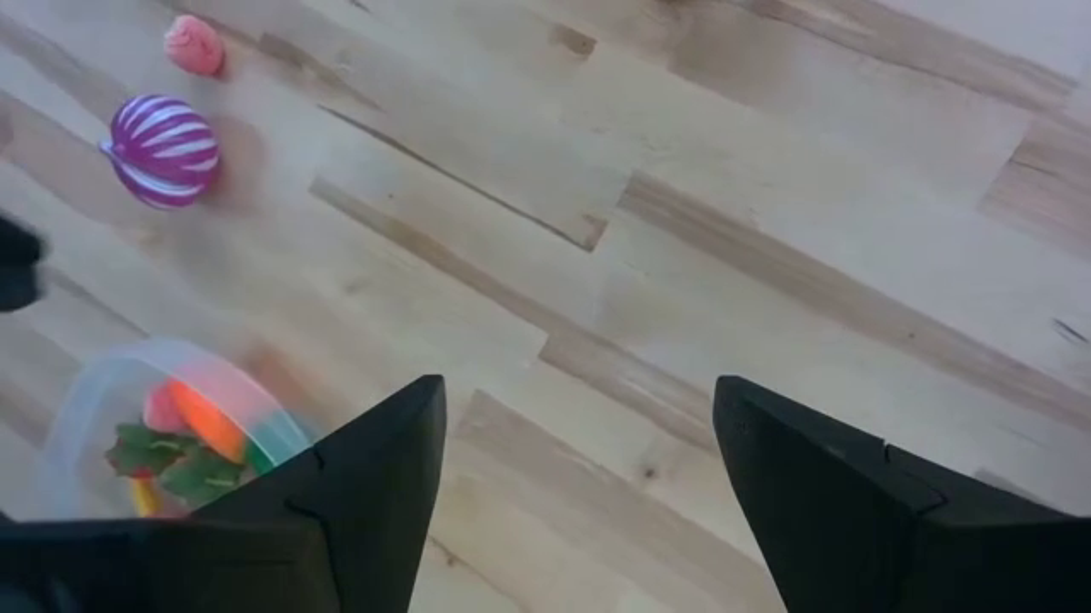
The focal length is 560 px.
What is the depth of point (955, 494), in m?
0.062
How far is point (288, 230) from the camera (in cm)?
30.9
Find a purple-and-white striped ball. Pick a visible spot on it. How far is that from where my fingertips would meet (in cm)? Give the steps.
Where the fingertips would meet: at (598, 399), depth ~ 10.9 cm
Purple-and-white striped ball: at (161, 150), depth ~ 27.6 cm
Ahead = object depth - fingertip depth = 27.6 - 10.9 = 16.7 cm
Right of the fingertips ~ -20.3 cm
Down from the fingertips ~ -9.6 cm
Distance = sqrt(ahead**2 + right**2 + down**2) = sqrt(16.7**2 + (-20.3)**2 + (-9.6)**2) = 28.0 cm
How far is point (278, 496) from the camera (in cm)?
6.0
